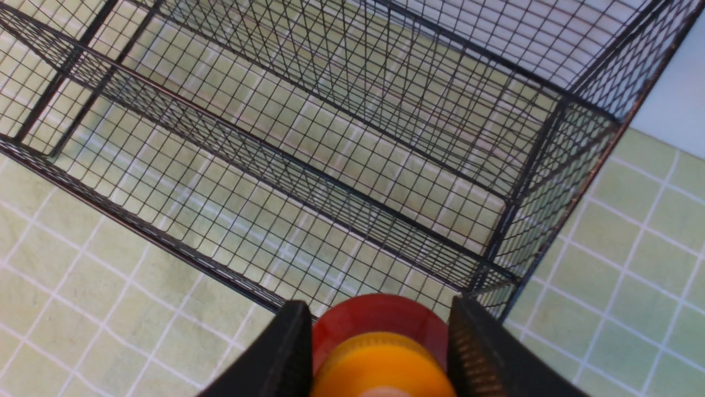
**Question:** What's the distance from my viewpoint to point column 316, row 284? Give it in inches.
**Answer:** 15.5in

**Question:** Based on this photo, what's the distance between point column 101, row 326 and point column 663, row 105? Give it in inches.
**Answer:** 17.9in

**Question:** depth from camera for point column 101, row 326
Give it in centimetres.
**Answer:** 38.7cm

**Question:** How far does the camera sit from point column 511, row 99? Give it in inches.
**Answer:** 16.8in

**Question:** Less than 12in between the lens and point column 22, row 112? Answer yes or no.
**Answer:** no

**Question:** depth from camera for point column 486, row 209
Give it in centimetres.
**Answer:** 40.8cm

